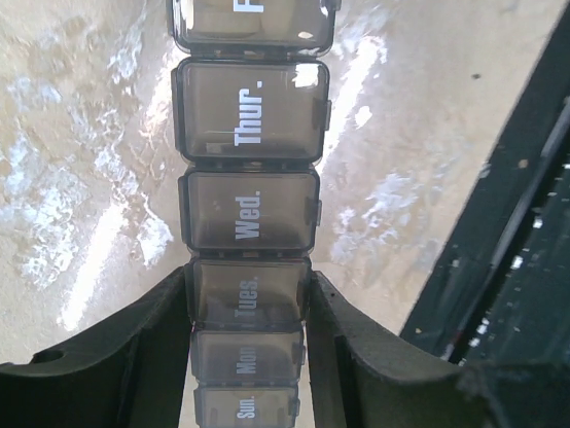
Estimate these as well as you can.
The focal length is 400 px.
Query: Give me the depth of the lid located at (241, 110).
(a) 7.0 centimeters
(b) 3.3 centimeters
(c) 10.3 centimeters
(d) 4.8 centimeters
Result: c
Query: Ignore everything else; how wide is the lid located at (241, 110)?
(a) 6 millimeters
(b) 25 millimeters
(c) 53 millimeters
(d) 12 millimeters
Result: b
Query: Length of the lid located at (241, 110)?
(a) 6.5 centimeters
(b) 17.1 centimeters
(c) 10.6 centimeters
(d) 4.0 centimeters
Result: d
